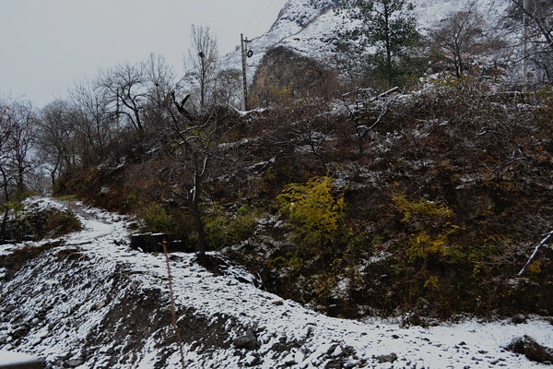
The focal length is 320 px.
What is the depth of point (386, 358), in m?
4.676
